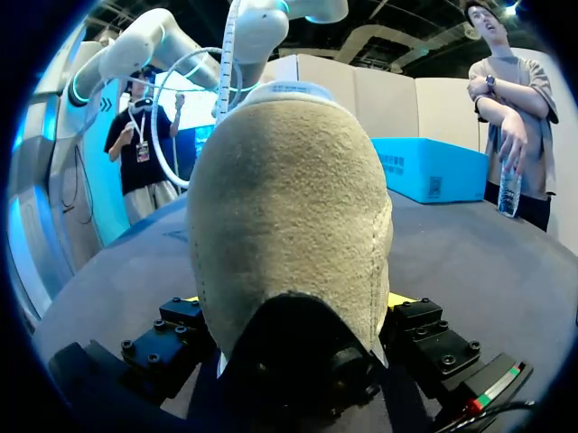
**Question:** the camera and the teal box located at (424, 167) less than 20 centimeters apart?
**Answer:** no

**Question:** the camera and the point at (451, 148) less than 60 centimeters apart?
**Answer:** yes

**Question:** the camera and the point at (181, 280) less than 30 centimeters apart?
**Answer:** yes

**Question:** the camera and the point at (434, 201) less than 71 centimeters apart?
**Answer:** yes

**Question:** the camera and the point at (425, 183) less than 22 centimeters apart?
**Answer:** no

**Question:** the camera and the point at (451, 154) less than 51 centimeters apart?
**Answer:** yes

